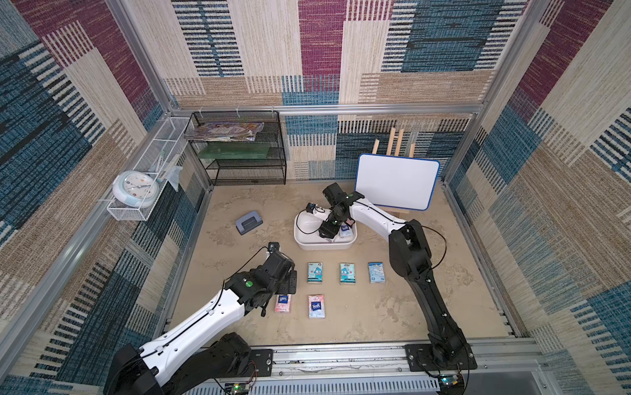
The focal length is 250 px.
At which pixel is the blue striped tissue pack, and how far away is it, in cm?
(376, 273), 90.4 cm
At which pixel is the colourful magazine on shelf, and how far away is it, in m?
(234, 131), 0.872 m
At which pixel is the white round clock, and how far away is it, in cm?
(138, 189), 68.4 cm
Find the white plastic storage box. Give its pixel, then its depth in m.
(308, 236), 1.016 m
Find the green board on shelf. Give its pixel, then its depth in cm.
(209, 150), 103.1 cm
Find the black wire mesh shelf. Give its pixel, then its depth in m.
(241, 147), 1.085 m
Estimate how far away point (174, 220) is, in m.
0.99
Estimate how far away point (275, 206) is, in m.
1.15
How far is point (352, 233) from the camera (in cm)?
100.6
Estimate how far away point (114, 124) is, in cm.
70.2
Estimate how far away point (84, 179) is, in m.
0.61
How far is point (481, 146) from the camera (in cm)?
100.5
